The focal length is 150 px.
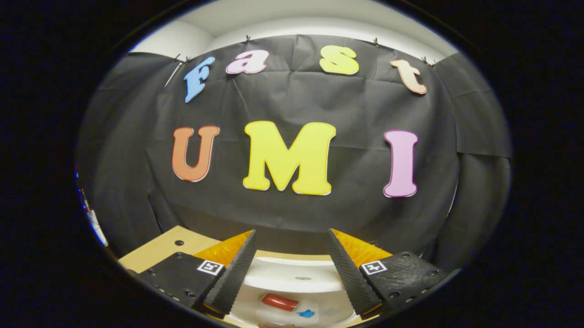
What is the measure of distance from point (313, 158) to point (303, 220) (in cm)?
28.2

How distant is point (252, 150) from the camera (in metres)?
0.549

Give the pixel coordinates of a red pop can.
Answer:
(279, 302)

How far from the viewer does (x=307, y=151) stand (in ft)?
1.731

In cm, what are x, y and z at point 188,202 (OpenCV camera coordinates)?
(-54.7, 20.0, 58.9)

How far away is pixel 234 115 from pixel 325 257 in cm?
85.0

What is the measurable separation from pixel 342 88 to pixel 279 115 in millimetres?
300

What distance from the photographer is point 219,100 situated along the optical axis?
55.2 cm

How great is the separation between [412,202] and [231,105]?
37.69 inches

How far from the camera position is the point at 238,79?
1.761ft

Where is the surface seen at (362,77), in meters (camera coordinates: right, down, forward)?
(0.313, -0.468, 0.480)

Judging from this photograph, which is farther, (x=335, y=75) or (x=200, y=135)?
(x=200, y=135)

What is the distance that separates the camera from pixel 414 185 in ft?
1.457

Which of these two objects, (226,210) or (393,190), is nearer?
(393,190)

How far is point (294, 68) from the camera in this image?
0.518m

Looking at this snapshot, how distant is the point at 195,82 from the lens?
55.6cm

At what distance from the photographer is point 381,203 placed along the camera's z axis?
497 millimetres
